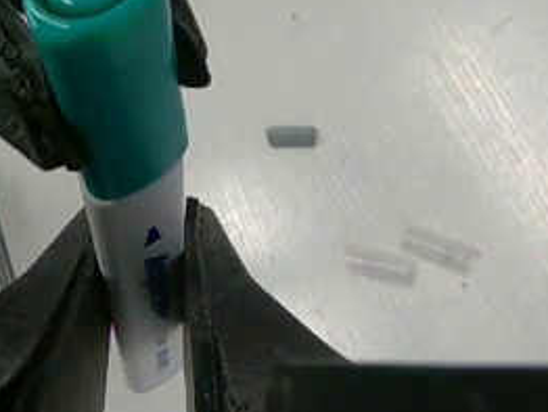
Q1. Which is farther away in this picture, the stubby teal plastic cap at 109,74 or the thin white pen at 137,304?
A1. The thin white pen

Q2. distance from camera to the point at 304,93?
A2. Approximately 55 cm

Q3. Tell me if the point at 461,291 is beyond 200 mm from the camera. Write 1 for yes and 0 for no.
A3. 1

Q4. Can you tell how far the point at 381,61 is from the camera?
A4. Approximately 54 cm

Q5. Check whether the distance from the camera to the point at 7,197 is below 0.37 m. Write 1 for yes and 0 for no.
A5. 0

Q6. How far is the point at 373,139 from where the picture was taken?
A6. Approximately 53 cm

